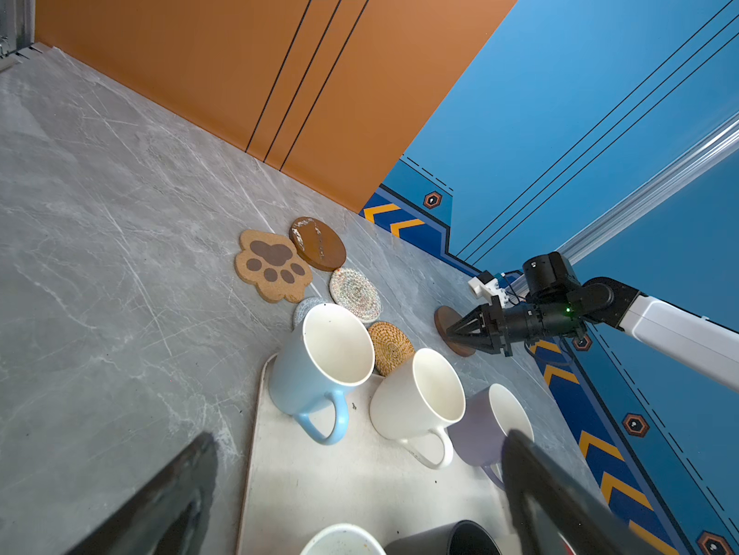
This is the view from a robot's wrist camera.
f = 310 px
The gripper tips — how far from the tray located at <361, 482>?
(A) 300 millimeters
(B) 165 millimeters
(A)
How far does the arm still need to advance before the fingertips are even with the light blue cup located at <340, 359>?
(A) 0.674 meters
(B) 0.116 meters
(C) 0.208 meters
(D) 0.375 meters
(C)
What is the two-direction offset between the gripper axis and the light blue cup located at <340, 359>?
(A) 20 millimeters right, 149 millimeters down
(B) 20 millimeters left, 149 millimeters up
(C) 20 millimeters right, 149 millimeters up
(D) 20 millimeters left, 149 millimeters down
(D)
